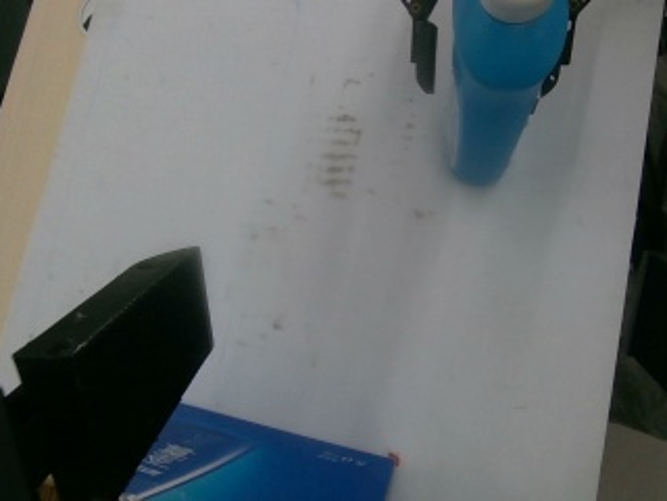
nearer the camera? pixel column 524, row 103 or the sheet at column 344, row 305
pixel column 524, row 103
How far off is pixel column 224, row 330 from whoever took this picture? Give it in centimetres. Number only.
37.9
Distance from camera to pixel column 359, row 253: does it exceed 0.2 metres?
Yes
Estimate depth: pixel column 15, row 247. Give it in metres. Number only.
0.449
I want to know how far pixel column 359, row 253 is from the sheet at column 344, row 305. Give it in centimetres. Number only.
4.3
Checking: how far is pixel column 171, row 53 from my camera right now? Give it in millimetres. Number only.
428
